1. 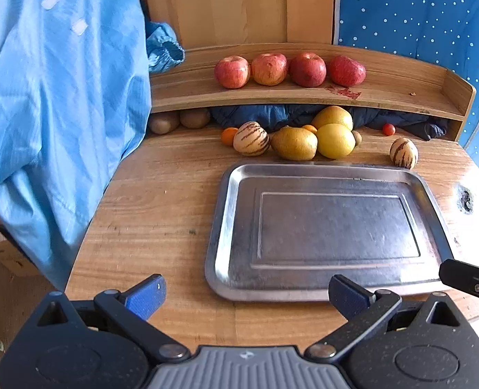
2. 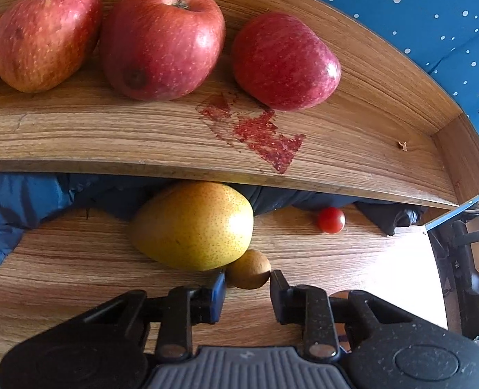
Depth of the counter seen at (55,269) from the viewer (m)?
0.128
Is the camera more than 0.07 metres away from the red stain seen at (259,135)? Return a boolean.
true
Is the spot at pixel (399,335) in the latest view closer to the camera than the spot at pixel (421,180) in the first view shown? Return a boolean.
true
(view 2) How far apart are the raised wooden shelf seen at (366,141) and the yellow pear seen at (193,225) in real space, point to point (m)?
0.153
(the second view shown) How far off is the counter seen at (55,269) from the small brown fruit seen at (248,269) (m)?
0.124
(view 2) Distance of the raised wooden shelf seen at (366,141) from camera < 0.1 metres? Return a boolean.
false
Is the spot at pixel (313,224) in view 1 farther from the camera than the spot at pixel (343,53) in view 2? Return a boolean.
true
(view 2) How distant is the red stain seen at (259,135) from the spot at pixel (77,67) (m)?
0.113
